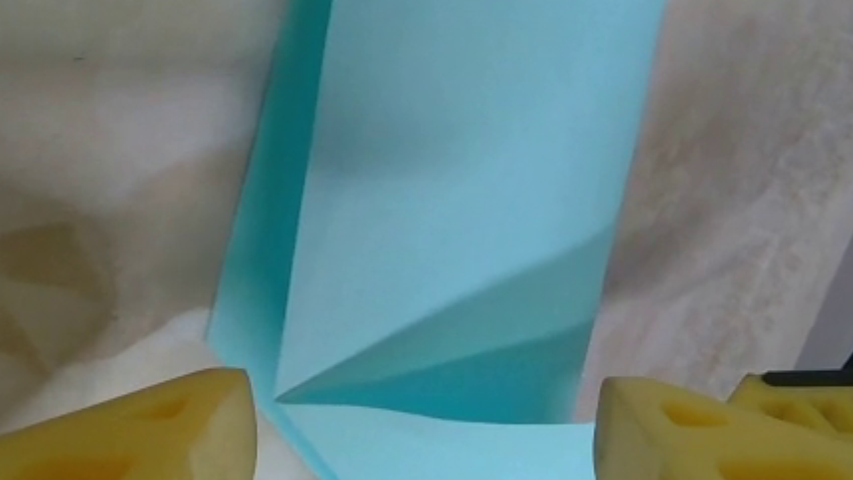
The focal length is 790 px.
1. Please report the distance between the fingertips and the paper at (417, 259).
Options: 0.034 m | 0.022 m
0.034 m
